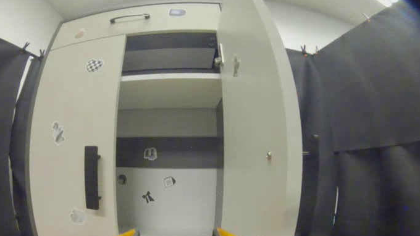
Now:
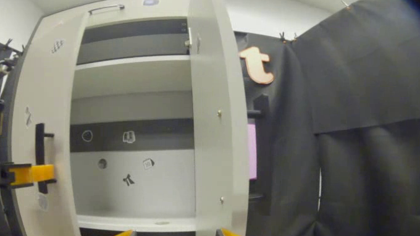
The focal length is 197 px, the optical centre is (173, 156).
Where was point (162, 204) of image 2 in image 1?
[181, 222]
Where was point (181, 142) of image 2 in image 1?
[204, 161]
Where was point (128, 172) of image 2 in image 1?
[148, 189]
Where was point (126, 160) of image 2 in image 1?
[146, 177]
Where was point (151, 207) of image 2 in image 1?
[170, 225]
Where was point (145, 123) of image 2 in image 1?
[167, 140]
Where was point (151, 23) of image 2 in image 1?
[178, 36]
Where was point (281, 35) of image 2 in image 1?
[302, 48]
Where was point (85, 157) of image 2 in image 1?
hidden
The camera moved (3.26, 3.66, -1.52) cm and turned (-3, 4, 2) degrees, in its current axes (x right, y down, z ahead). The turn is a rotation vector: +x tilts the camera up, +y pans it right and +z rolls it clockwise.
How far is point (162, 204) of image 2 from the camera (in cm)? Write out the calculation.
Match in image 1: (181, 222)
Lens distortion: too large to triangulate
Estimated depth ~ 72.5 cm
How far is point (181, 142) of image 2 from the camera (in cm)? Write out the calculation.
Match in image 1: (204, 161)
Lens distortion: small
With the camera's turn undone = (204, 161) rotated by (3, -4, -2) degrees = (190, 150)
Parallax in x = 190 - 181 = 9 px, too small to triangulate
Estimated depth ~ 70.0 cm
